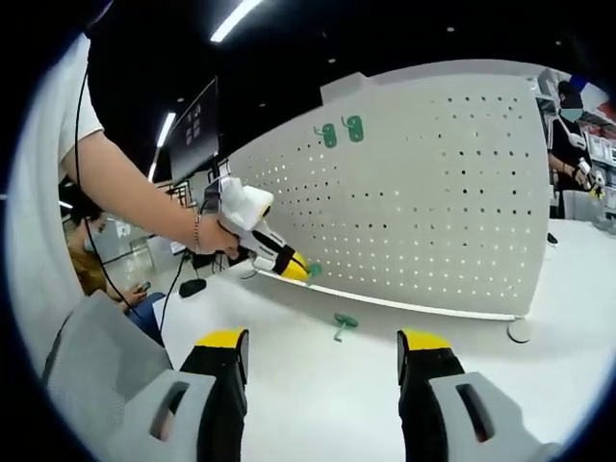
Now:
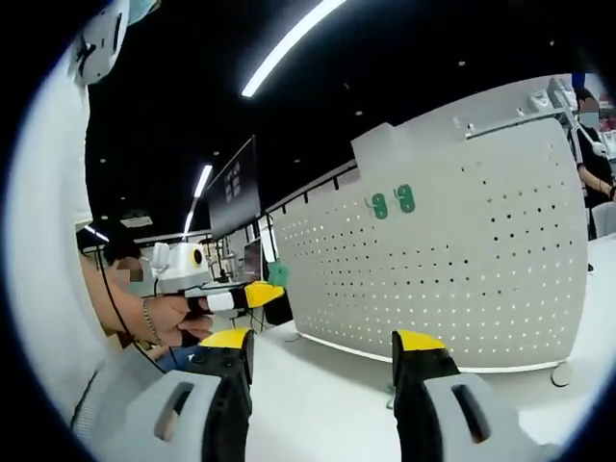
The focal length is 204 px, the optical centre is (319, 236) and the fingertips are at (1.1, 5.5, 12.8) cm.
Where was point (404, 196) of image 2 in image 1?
[353, 126]
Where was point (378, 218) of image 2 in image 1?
[327, 147]
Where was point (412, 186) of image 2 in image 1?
[363, 117]
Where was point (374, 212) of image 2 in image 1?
[324, 141]
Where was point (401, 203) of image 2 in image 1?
[350, 132]
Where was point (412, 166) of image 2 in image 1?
[367, 101]
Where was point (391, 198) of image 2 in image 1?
[340, 128]
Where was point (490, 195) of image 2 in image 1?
[444, 132]
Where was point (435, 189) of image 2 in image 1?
[386, 121]
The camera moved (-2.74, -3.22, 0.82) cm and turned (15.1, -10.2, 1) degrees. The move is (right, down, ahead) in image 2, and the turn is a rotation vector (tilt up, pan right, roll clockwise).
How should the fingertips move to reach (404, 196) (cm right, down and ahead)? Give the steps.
Match in image 1: (353, 126)
Lens distortion: too large to triangulate
Depth by eye ≈ 30.1 cm
Right of the camera ≈ 13.6 cm
Down from the camera ≈ -6.4 cm
From the fingertips = (right, down, depth) - fingertips = (13.6, -6.4, 30.1) - (1.1, 5.5, 12.8) = (12.5, -11.9, 17.3) cm
Between the fingers? no
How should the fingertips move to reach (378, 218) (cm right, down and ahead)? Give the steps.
Match in image 1: (327, 147)
Lens distortion: small
Corrected for the turn = (327, 147) rotated by (-15.1, 10.2, -1) degrees = (361, 204)
Shift in x = 361 - 378 = -17 px
Pixels from centre = 361 - 319 = 42 px
Depth = (focal length * move right - pixels from centre * move ahead) / shift = (204 * (-2.74) - 42 * 0.82) / (-17) = (-558.96 - 34.44) / (-17) = -593.4 / (-17) = 34.9 cm
Right of the camera ≈ 10.5 cm
Down from the camera ≈ -3.1 cm
From the fingertips = (right, down, depth) - fingertips = (10.5, -3.1, 34.9) - (1.1, 5.5, 12.8) = (9.4, -8.6, 22.1) cm
Between the fingers? no
